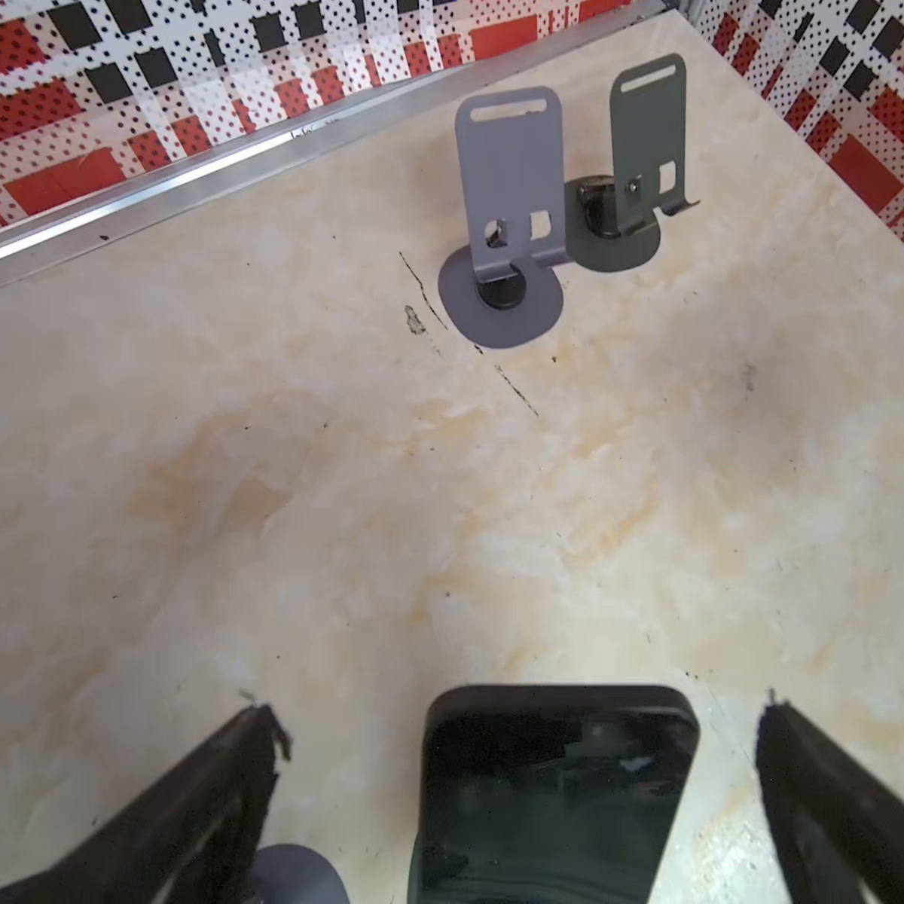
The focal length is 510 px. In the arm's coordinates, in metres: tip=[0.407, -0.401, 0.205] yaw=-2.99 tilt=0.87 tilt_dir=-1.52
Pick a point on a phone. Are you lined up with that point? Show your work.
Phone: at (552, 789)
Spot straight below the gripper: (495, 725)
Gap right in the image ≈ 0.017 m
Gap up in the image ≈ -0.016 m
Image right, in the arm's axes = (cos(yaw), sin(yaw)) = (cos(-2.99), sin(-2.99)) = (-0.989, -0.151)
Image up, in the arm's axes = (-sin(yaw), cos(yaw)) = (0.151, -0.989)
Move = gap right · image right + gap up · image up = 0.017 · (-0.989, -0.151) + (-0.016) · (0.151, -0.989) = (-0.019, 0.013) m
Target = tip + move = (0.407, -0.401) + (-0.019, 0.013) = (0.388, -0.388) m
Length of the move = √((-0.019)² + 0.013²) = 0.023 m
Lined up (within 0.02 m)? 0.023 ≥ 0.02, so no
